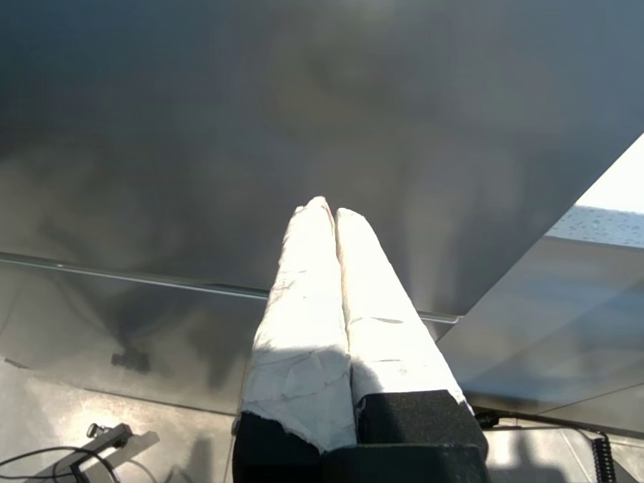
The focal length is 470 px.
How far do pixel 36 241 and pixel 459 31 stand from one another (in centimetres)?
44.3

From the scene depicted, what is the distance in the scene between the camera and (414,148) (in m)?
0.300

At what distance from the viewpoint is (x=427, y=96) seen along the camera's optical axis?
0.867ft

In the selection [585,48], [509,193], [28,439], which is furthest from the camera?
[28,439]

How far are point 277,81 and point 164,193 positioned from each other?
0.158m

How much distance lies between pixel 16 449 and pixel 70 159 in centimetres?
102.5

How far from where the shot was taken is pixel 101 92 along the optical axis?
28.7 cm

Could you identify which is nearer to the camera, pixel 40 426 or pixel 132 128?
pixel 132 128

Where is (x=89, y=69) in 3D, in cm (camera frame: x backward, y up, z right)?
(-27.3, 10.5, -14.2)

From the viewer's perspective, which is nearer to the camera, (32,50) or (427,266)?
(32,50)

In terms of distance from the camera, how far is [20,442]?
104.1 centimetres

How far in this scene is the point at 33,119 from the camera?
31.5 centimetres

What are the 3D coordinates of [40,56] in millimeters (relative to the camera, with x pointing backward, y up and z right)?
(-267, 112, -170)

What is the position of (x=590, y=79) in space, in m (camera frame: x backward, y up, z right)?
(-0.246, 0.082, 0.135)

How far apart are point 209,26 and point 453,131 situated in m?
0.152

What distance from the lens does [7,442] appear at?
1032 mm

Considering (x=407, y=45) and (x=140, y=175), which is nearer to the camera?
(x=407, y=45)

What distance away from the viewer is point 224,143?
314mm

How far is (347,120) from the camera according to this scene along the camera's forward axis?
11.24 inches

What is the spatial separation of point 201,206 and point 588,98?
277mm

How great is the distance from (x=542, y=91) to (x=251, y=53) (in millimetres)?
156

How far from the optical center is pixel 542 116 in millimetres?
269

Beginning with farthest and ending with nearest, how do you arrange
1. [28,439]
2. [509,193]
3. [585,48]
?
[28,439]
[509,193]
[585,48]
